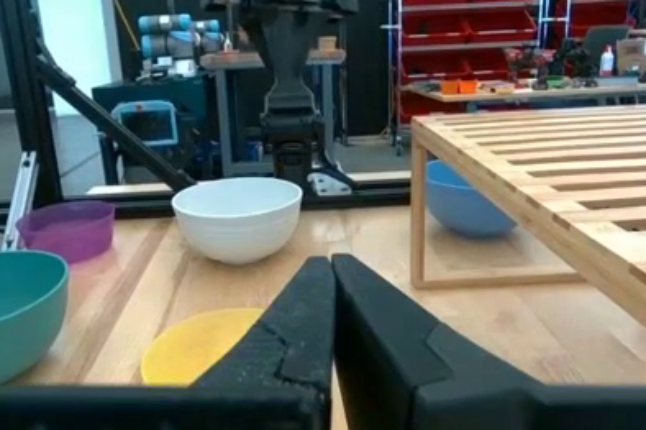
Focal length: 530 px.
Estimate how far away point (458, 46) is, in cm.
428.5
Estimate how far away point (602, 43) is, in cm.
326.5
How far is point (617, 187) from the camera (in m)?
0.258
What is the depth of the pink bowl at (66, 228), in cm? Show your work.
True span ≈ 11.3 cm
Opposite edges: (20, 231), (112, 231)
Span in pixels = 112 - 20 = 92 px
Depth = focal length · true span / span in pixels = 530 · 11.3 / 92 = 65.1 cm
